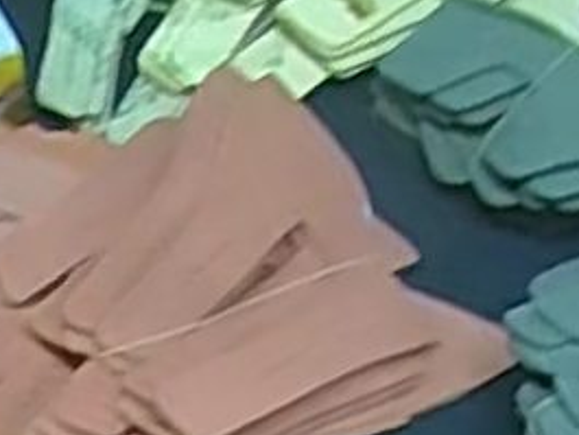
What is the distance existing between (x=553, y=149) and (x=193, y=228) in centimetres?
21.3

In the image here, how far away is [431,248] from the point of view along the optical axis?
0.762 metres

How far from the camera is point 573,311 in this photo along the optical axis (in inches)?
25.38

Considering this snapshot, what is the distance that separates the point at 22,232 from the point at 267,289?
12.7cm

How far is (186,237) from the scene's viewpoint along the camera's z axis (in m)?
0.620

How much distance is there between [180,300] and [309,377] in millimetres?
65

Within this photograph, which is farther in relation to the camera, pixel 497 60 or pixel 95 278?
pixel 497 60

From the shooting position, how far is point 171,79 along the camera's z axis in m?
0.815

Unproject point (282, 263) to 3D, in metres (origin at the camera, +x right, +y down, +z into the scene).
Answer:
(-0.003, 0.020, 0.657)

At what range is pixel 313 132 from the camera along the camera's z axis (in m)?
0.689

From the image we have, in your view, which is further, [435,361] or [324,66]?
[324,66]

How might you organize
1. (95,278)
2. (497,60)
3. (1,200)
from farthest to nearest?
(497,60) → (1,200) → (95,278)

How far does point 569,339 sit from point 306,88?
0.828 ft

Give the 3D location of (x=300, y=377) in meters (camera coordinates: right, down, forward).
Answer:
(0.005, 0.068, 0.636)

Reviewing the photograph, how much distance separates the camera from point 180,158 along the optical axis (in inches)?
25.56

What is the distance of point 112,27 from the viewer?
849 mm

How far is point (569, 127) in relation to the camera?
0.757 metres

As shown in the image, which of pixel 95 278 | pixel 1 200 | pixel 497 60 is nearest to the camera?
pixel 95 278

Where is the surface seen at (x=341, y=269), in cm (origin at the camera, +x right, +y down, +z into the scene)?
(2.3, 2.3, 66.2)

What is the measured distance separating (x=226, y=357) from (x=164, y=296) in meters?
0.036

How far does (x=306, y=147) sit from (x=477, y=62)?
155 millimetres

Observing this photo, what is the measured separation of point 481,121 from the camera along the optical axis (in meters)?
0.765

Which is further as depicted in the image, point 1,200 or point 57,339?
point 1,200
